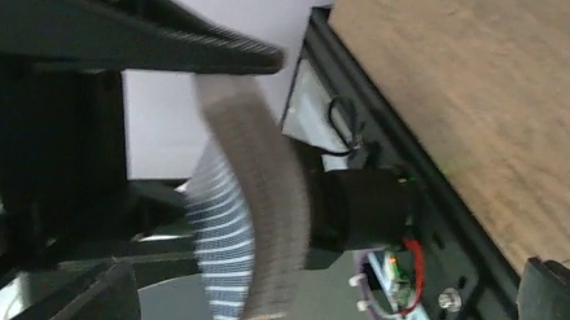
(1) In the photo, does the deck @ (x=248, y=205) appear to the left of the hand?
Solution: yes
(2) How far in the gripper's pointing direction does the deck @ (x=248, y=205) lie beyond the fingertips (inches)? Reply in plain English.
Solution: The deck @ (x=248, y=205) lies ahead of the gripper tips, along the gripper axis, by 1.0 inches.
